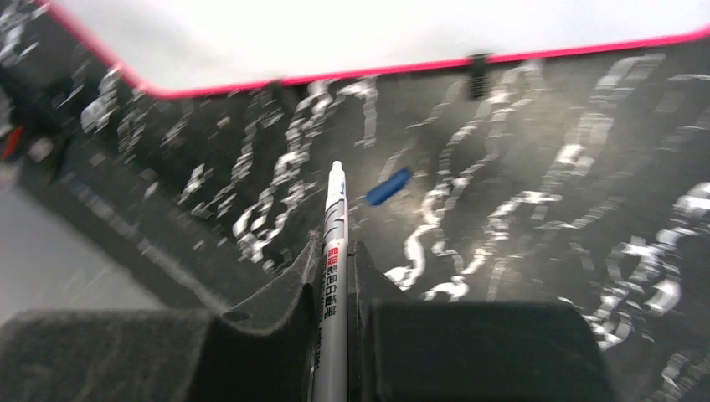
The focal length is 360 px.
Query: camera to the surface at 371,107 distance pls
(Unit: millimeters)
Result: 296 millimeters
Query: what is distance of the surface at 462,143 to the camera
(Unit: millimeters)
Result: 282 millimeters
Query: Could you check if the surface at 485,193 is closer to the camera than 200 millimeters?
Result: no
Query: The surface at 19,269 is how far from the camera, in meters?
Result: 0.466 meters
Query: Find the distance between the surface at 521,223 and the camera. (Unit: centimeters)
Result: 28.3 centimeters
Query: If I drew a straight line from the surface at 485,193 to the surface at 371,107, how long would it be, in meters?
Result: 0.114 meters
